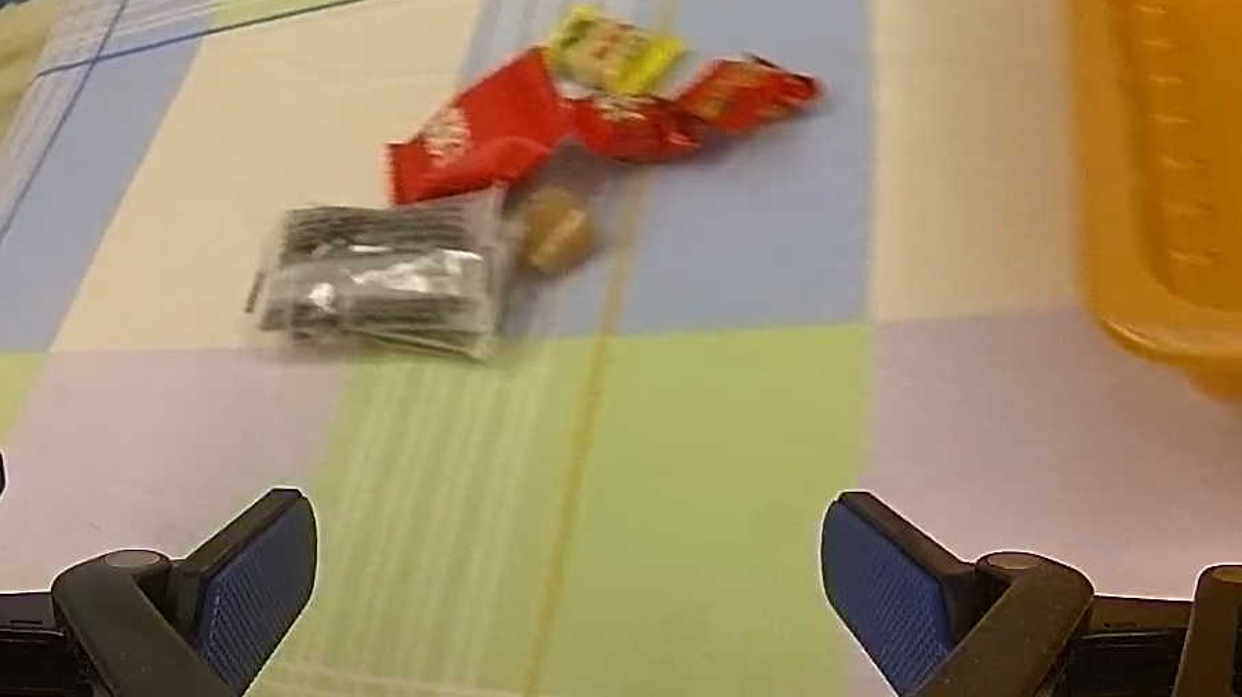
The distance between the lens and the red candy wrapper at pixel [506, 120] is 309mm.
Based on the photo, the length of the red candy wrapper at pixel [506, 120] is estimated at 63mm.
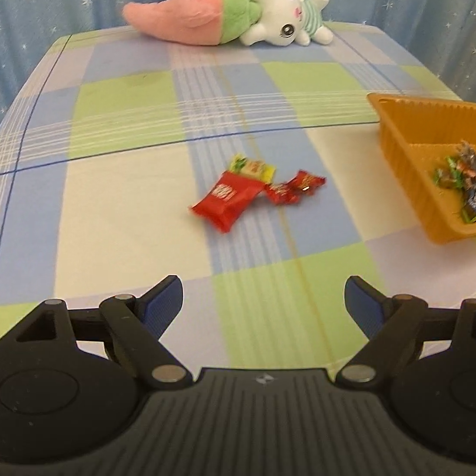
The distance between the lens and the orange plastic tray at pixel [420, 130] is 406mm.
